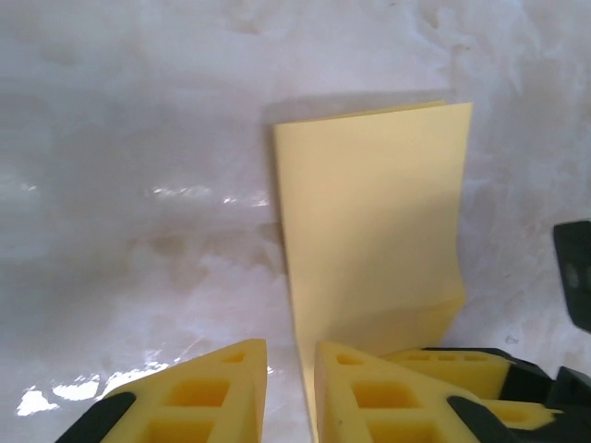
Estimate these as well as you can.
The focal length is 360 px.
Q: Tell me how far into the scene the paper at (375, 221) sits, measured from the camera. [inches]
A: Approximately 6.1in.
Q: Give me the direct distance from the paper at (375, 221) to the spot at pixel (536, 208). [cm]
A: Approximately 12.4cm.
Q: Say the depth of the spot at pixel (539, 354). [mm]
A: Approximately 238mm.
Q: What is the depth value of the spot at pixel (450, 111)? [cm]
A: Approximately 16.8cm.
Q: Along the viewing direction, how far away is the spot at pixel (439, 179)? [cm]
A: Approximately 17.1cm.
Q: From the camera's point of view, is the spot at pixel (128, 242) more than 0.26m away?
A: No.
